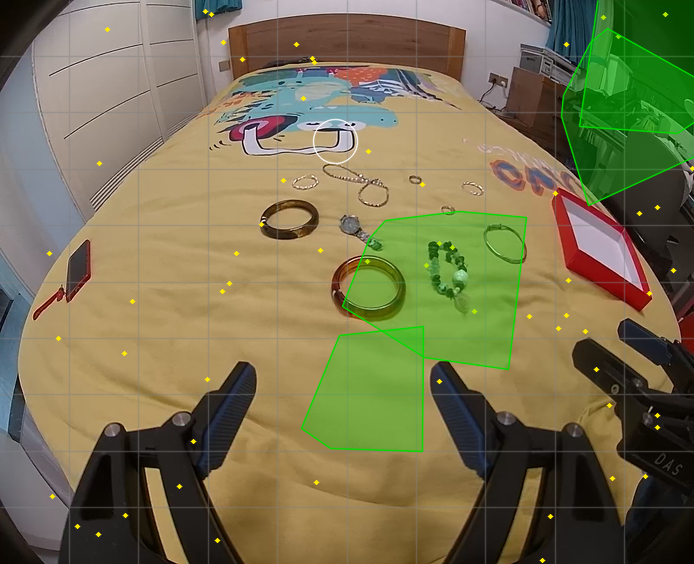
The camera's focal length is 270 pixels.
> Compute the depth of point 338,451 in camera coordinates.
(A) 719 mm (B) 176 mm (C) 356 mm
B
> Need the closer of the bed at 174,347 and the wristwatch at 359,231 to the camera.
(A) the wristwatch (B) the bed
B
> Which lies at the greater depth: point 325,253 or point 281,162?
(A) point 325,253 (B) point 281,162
B
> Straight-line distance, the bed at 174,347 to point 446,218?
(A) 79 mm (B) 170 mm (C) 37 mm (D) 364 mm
D
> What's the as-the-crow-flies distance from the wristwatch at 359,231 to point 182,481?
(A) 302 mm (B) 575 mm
A
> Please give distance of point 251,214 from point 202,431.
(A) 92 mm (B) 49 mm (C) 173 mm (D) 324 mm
D
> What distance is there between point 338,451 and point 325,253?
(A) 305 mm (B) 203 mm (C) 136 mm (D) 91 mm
B
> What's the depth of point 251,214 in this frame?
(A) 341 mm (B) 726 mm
A
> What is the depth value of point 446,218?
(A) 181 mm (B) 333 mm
B
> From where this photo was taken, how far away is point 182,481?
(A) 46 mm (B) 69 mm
A
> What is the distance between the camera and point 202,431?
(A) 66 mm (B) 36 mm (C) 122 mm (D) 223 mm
A
